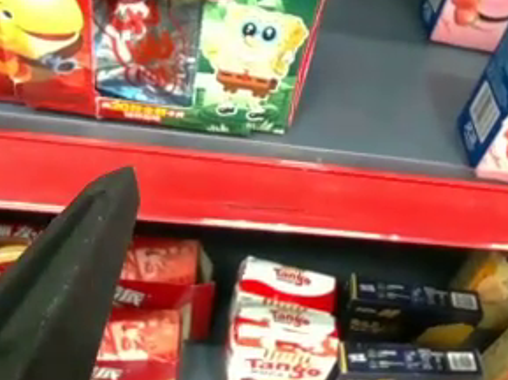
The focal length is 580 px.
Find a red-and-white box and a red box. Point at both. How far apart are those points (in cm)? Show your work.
Red-and-white box: at (282, 349), depth ≈ 54.9 cm
Red box: at (166, 282), depth ≈ 58.2 cm
Gap in the image plane ≈ 13.3 cm
Depth gap = 58.2 − 54.9 = 3.3 cm
Distance = √(gap in the image plane² + depth gap²) = √(13.3² + 3.3²) = 13.7 cm
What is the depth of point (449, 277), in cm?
78.1
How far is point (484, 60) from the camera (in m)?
0.45
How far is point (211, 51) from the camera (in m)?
0.27
